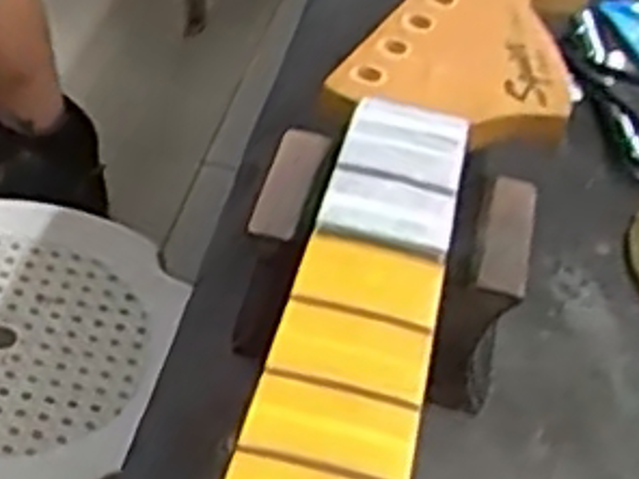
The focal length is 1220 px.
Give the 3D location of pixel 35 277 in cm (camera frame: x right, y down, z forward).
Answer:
(-21.4, 2.8, 91.3)

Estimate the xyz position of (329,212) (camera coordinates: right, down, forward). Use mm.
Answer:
(3, -9, 395)

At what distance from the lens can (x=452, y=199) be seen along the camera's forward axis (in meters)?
0.41

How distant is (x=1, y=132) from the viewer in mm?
1521

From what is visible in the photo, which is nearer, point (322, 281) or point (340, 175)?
point (322, 281)

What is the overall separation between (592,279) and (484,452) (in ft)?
0.36

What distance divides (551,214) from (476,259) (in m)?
0.12

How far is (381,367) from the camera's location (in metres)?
0.35

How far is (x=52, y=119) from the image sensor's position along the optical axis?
5.010ft

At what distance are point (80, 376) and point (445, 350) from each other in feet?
1.61

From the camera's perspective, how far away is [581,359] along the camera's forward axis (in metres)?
0.47

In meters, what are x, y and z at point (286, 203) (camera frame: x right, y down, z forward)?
(-0.011, -0.012, 0.404)

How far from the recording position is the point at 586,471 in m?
0.43

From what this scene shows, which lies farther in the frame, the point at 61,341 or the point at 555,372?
the point at 61,341

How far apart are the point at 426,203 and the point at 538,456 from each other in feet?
0.32

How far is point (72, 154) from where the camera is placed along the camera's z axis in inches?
59.68

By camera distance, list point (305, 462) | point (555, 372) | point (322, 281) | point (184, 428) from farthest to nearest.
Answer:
1. point (555, 372)
2. point (184, 428)
3. point (322, 281)
4. point (305, 462)

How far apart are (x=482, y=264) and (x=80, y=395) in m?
0.49

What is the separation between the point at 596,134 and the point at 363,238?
0.23 m

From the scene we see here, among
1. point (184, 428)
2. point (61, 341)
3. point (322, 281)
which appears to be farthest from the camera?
point (61, 341)

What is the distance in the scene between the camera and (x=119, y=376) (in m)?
0.84

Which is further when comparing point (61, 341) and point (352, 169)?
point (61, 341)

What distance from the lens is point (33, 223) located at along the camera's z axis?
95.4 cm
